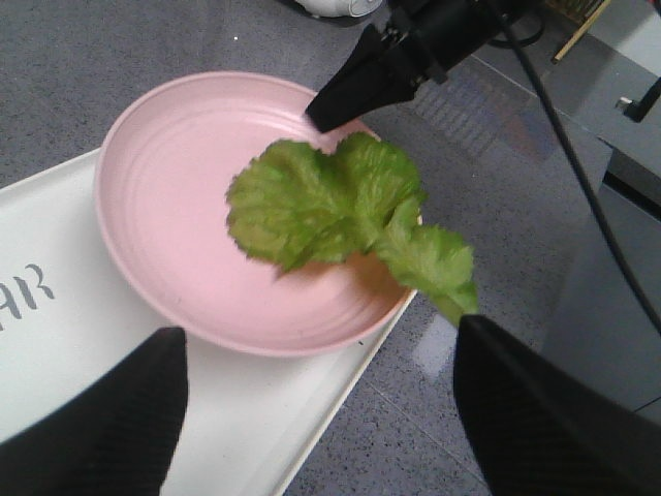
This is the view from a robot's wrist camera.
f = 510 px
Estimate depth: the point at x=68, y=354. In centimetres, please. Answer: 30.2 centimetres
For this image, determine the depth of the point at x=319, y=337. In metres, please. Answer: 0.294 metres
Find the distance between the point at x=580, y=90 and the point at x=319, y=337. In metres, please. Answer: 0.845 metres
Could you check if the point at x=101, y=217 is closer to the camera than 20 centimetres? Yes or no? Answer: No
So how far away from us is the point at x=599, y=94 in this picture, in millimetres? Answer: 948 millimetres
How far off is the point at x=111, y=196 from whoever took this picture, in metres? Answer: 0.290 metres
